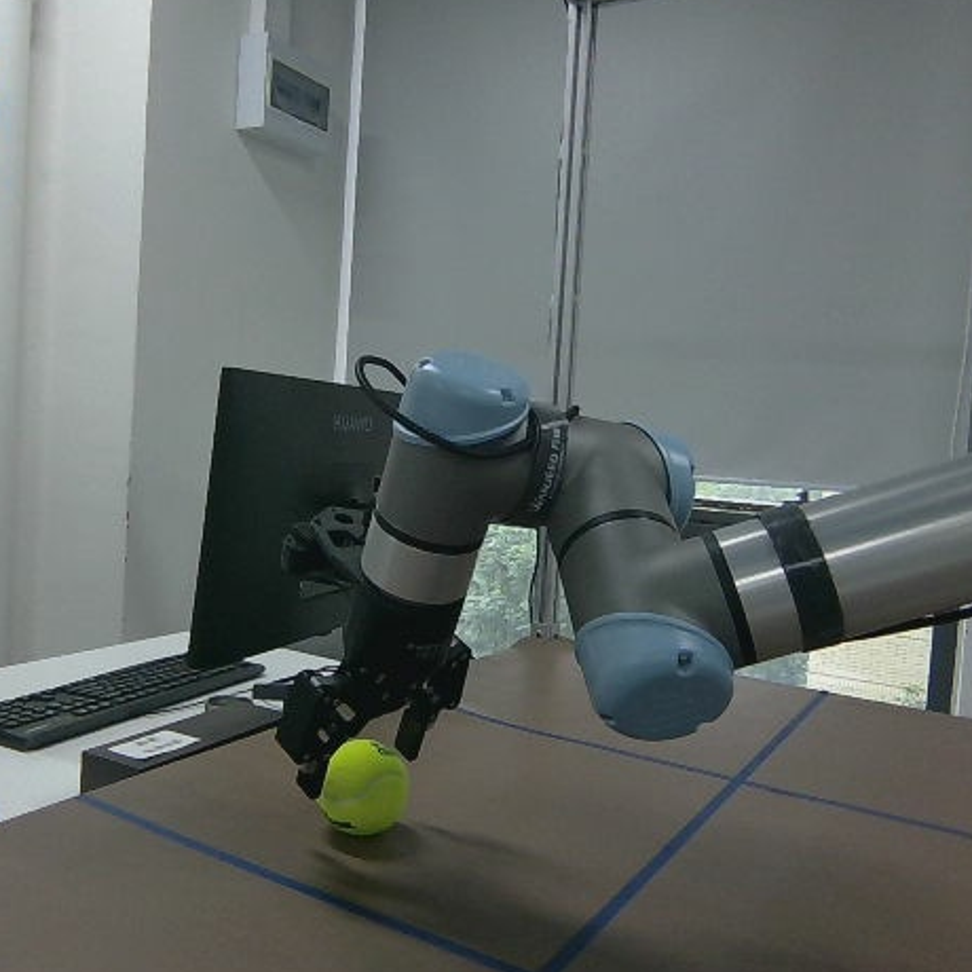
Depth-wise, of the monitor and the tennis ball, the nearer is the tennis ball.
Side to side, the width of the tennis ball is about 2.4 inches.
